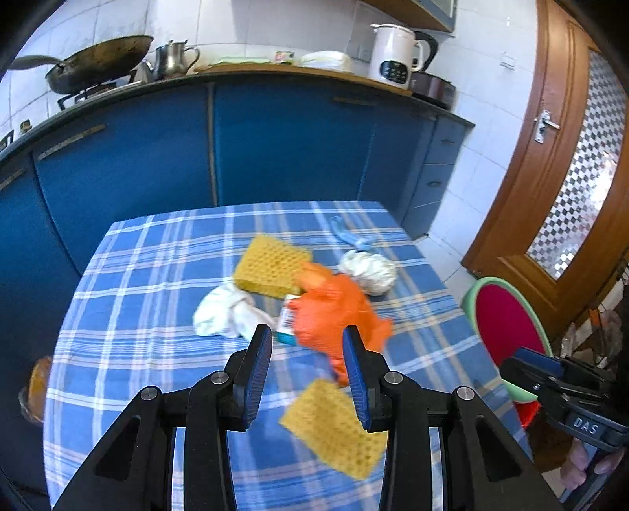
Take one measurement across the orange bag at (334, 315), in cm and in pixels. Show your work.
Actual size: about 6.7 cm
Endpoints: (304, 346), (360, 290)
Apparent size = sqrt((360 - 304)^2 + (346 - 290)^2) = 79 px
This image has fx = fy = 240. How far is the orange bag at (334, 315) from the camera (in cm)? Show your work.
Depth = focal length * actual size / apparent size = 240 * 6.7 / 79 = 20.4 cm
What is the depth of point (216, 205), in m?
0.516
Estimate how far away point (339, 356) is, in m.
0.193
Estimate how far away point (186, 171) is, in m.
0.420
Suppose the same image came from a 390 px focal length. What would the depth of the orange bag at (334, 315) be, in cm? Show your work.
Depth = focal length * actual size / apparent size = 390 * 6.7 / 79 = 33.1 cm
